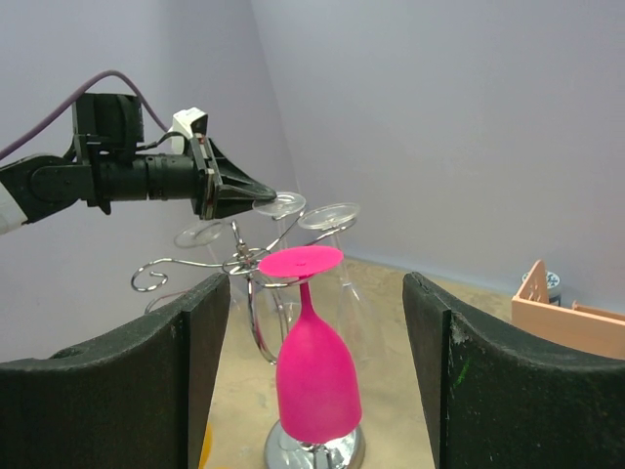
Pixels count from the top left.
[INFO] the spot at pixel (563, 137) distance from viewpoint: 59.6 cm
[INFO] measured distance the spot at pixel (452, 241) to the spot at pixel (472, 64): 35.3 cm
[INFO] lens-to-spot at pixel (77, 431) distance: 6.0 cm
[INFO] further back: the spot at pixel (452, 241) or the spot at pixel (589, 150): The spot at pixel (452, 241)
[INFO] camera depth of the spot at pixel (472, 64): 63.7 cm
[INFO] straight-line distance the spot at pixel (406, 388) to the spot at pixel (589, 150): 46.4 cm
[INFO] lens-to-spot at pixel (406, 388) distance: 60.9 cm
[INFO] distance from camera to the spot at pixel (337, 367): 34.4 cm
